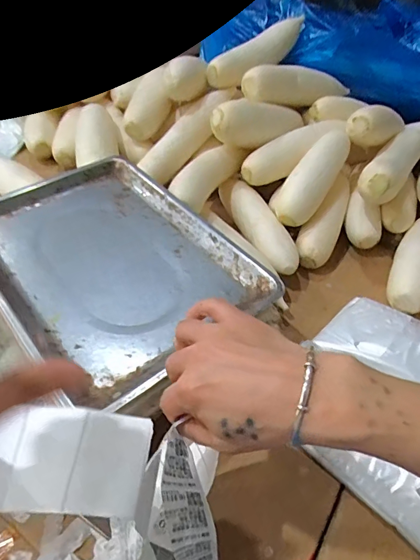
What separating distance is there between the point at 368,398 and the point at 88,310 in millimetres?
297

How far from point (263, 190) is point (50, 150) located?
0.400 meters

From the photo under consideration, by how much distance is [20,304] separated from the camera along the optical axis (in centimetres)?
41.7

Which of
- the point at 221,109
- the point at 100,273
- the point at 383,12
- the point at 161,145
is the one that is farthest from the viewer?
the point at 383,12

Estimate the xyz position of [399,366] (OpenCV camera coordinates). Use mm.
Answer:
(223, 102, 482)

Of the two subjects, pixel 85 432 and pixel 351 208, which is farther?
pixel 351 208

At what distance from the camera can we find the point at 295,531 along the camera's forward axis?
0.385 metres

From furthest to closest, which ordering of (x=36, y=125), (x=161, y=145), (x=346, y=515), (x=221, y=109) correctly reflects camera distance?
(x=36, y=125), (x=161, y=145), (x=221, y=109), (x=346, y=515)

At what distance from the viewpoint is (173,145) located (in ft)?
2.293

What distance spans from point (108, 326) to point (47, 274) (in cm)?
10.6

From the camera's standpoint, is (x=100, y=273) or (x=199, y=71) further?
(x=199, y=71)

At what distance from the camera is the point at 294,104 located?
71.4cm

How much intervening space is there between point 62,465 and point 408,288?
0.464m

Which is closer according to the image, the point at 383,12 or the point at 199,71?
the point at 199,71

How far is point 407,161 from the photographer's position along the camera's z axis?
2.002 feet

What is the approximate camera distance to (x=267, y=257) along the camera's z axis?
1.865 ft

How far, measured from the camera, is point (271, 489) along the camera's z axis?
401 millimetres

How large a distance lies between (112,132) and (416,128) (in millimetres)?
523

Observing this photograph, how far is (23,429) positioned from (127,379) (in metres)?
0.115

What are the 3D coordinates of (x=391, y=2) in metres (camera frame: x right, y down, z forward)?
(0.428, -0.656, 0.964)

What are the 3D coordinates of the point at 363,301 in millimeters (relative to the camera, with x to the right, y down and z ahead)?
(207, 29, 550)

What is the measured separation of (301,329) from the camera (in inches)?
21.22

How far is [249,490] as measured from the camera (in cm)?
40.0
